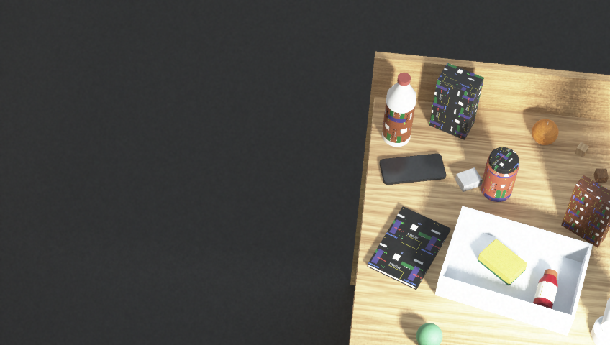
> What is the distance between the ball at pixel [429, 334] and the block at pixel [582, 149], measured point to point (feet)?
approx. 2 feet
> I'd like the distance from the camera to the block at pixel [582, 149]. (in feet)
approx. 10 feet
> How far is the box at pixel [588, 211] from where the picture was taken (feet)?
approx. 9 feet
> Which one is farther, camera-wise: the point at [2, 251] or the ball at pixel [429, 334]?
the point at [2, 251]
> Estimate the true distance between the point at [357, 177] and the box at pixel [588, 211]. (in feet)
approx. 5 feet
